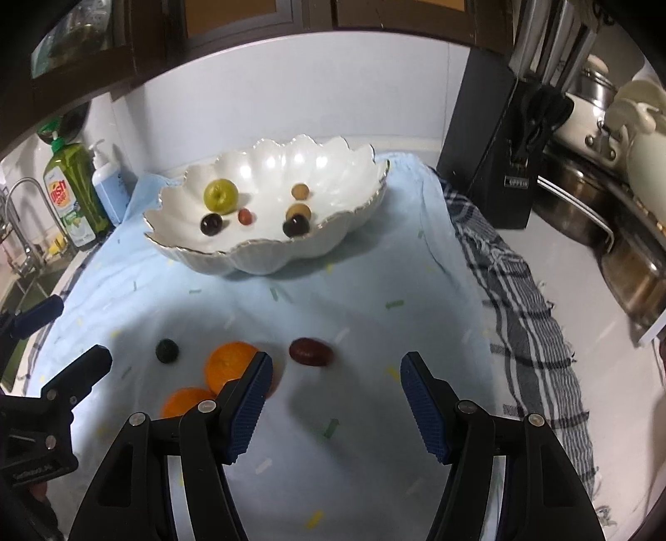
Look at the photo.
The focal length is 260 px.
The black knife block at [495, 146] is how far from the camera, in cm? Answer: The camera is 21.3 cm from the black knife block at [495, 146].
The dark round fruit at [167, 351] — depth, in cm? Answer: Close to 17.5 cm.
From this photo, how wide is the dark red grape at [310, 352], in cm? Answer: Best guess: 2.0 cm.
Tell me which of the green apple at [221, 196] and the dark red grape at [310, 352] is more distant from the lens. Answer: The farther one is the green apple.
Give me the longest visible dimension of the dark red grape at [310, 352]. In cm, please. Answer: Approximately 3.3 cm.
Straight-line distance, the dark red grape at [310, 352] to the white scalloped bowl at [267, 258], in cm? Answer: They're about 7.5 cm apart.
